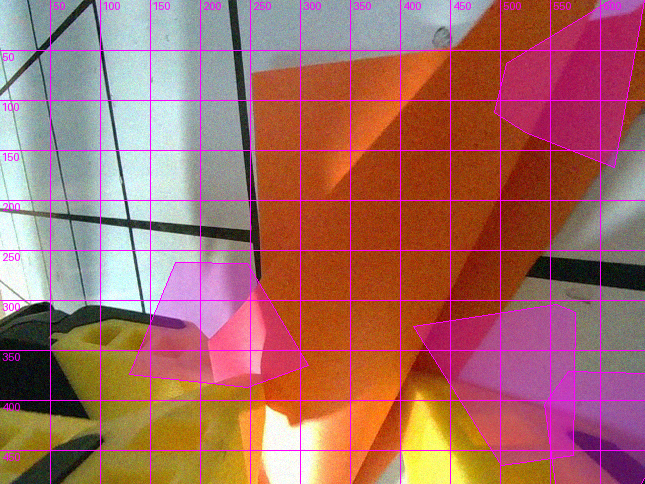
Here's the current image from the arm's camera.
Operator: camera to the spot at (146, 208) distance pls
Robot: About 174 millimetres.
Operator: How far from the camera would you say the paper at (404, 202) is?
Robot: About 72 millimetres.
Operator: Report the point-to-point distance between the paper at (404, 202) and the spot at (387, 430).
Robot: About 55 millimetres.
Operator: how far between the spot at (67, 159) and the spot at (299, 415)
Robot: About 226 millimetres.
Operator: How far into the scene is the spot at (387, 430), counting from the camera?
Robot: About 93 millimetres.
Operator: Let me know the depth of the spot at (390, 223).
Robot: About 74 millimetres.
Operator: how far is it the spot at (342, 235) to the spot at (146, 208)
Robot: About 125 millimetres.
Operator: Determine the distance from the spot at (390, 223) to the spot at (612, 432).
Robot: About 51 millimetres.
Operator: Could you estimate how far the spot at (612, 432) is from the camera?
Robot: About 66 millimetres.
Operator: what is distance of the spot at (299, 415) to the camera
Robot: About 100 millimetres.
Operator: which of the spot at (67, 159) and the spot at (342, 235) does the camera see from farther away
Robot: The spot at (67, 159).
